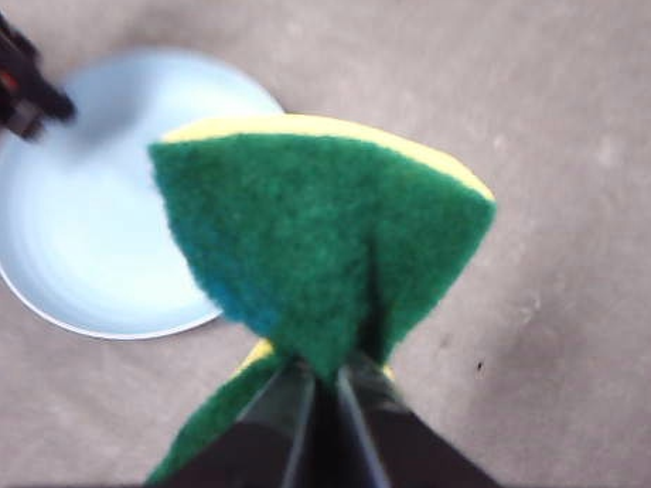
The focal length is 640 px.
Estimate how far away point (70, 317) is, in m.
0.390
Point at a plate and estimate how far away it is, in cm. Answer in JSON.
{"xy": [84, 249], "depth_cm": 42.5}
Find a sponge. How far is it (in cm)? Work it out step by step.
Location: (326, 229)
Edges: (246, 118), (415, 323)
Size in pixels = sqrt((415 - 246)**2 + (323 - 118)**2) = 266 px
Real size ~ 5.6 cm
Distance from the camera = focal length * real size / size in pixels = 640 * 5.6 / 266 = 13.5 cm
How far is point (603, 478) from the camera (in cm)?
35.7
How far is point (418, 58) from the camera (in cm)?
50.3
